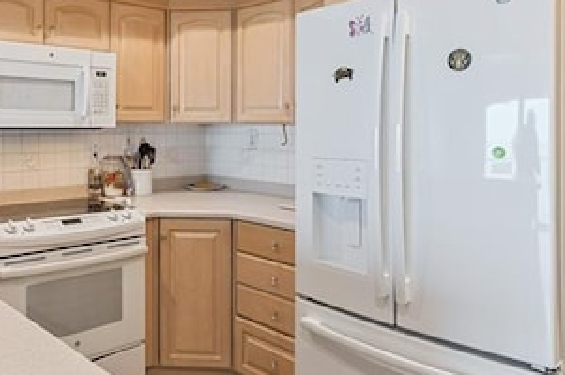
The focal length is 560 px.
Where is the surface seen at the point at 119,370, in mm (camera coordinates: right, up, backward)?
(-810, -884, -2765)

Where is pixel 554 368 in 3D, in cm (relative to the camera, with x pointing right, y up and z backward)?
(70, -46, -172)

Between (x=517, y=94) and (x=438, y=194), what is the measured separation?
36cm

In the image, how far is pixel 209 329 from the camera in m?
3.02

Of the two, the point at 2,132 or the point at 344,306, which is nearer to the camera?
the point at 344,306

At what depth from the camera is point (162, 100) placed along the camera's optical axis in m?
3.33

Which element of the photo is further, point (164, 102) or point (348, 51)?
point (164, 102)

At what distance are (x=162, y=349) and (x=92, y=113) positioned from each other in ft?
4.27

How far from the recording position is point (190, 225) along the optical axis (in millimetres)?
2948

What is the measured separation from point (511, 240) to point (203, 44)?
7.25 ft

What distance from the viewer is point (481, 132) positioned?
1.73 metres

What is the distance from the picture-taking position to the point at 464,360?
1830 millimetres

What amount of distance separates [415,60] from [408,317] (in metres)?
0.80

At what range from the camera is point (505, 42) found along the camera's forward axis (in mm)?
1658

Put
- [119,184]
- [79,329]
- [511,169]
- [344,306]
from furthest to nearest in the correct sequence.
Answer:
[119,184] → [79,329] → [344,306] → [511,169]

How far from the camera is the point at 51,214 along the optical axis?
8.65 feet

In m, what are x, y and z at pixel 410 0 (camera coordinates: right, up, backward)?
(0.39, 0.59, -1.80)

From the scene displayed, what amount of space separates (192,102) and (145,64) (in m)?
0.37

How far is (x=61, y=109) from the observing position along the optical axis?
108 inches

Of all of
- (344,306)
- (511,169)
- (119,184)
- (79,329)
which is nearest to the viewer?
(511,169)

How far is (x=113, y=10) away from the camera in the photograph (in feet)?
9.88

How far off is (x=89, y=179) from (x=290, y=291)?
1400 millimetres

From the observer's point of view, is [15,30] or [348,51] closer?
[348,51]
